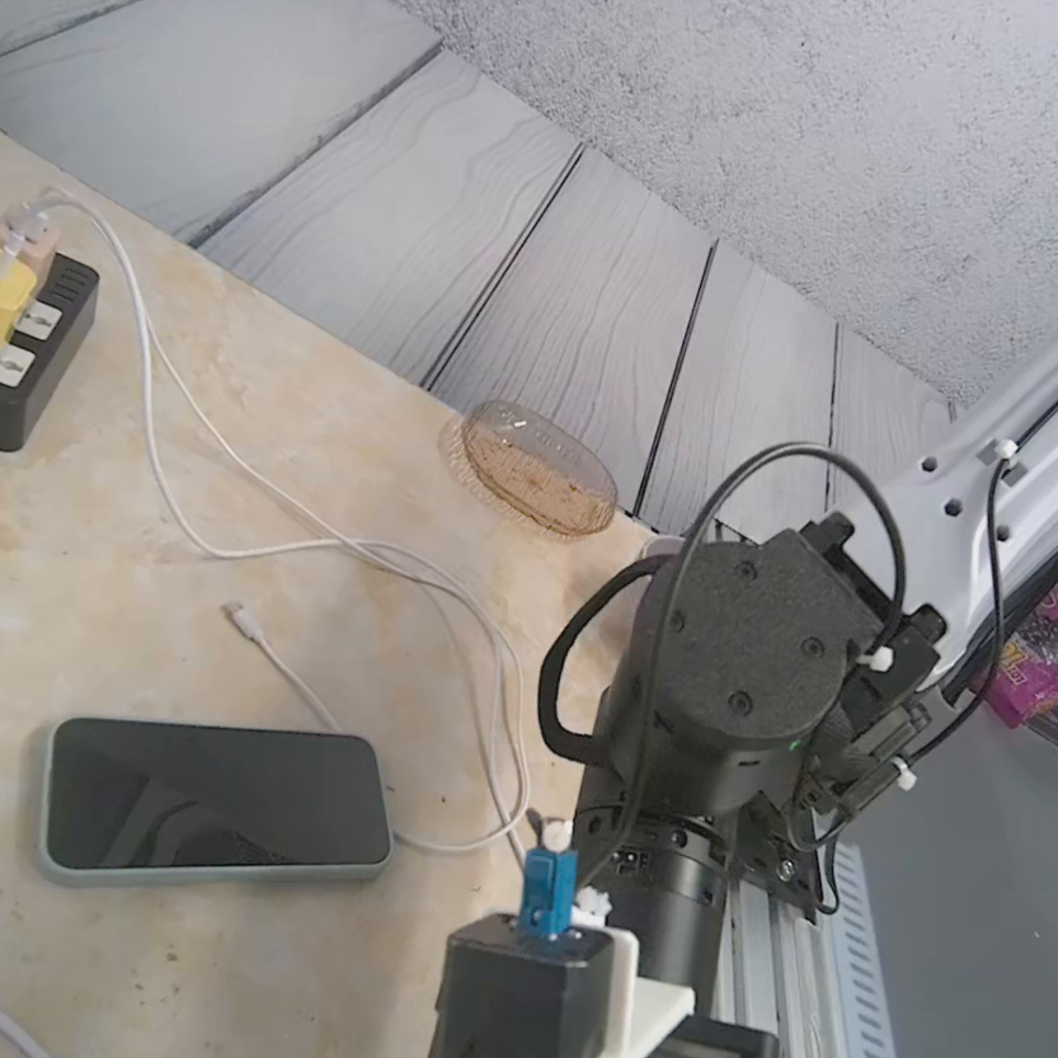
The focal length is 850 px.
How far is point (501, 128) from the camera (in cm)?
65.6
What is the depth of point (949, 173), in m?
0.66
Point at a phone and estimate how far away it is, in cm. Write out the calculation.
Location: (167, 800)
Endpoints: (45, 802), (384, 802)
Size in the image = 384 − 45 = 339 px
Physical size ≈ 14.3 cm
Depth = focal length × physical size ÷ size in the image = 850 × 14.3 ÷ 339 = 35.9 cm
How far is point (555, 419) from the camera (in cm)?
77.8
